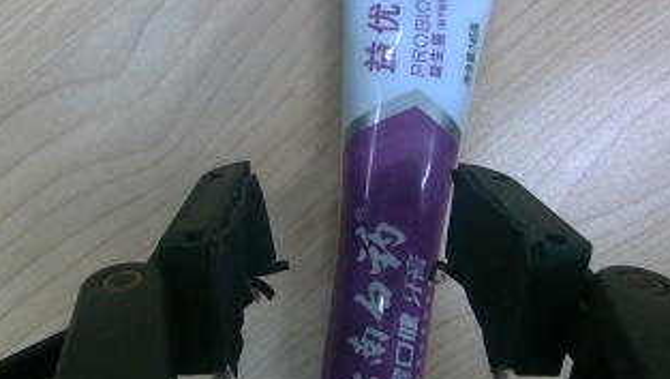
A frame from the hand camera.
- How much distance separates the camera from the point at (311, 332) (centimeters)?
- 15.0 centimeters
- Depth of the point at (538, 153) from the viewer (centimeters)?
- 14.1 centimeters
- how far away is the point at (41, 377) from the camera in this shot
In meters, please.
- 0.065 meters
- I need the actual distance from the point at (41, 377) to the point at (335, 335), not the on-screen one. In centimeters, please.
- 7.5 centimeters
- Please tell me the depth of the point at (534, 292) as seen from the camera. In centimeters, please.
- 7.5 centimeters
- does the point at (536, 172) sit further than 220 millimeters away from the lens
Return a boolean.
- false
